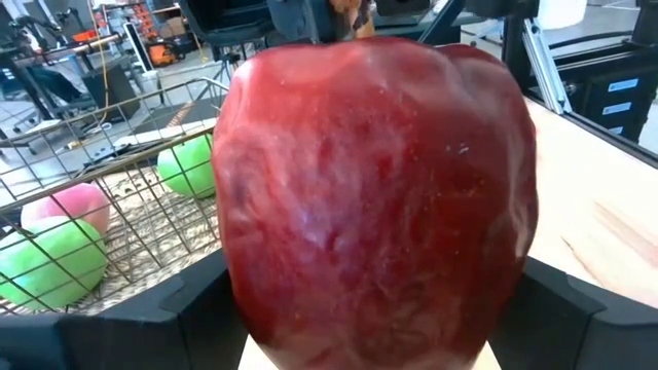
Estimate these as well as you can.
the green apple @ (63, 242) side-to-side offset from the gripper axis:
24 cm to the left.
forward gripper travel left to the green apple @ (63, 242):
15 cm.
